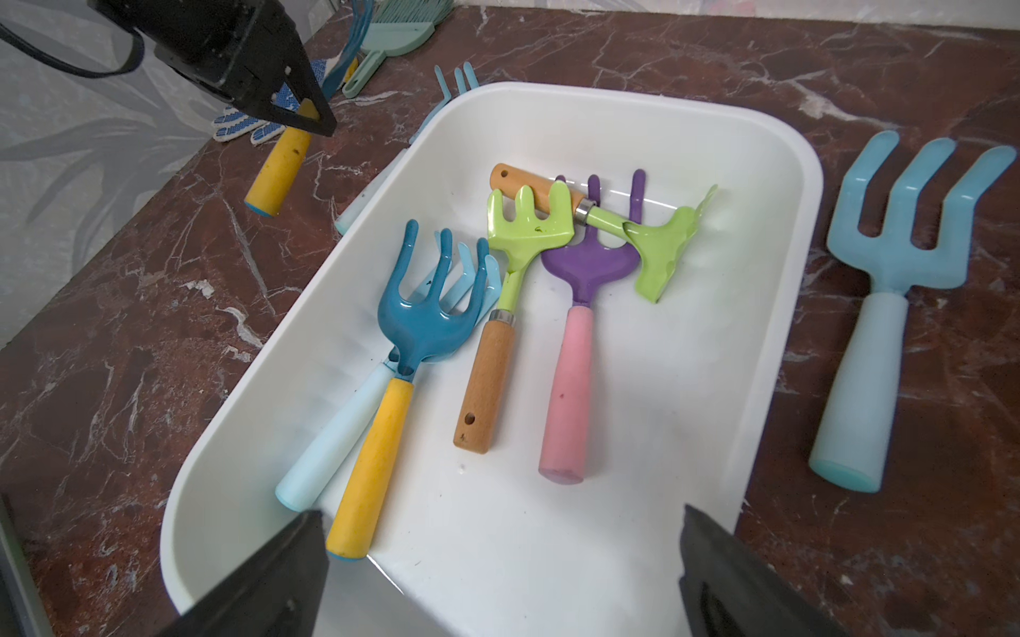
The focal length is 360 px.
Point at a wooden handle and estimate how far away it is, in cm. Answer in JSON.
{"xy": [483, 396], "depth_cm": 22.4}
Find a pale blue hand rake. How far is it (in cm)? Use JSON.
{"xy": [851, 443], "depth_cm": 17.2}
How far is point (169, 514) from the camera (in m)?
0.188
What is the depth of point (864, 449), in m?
0.169
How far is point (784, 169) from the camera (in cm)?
19.8
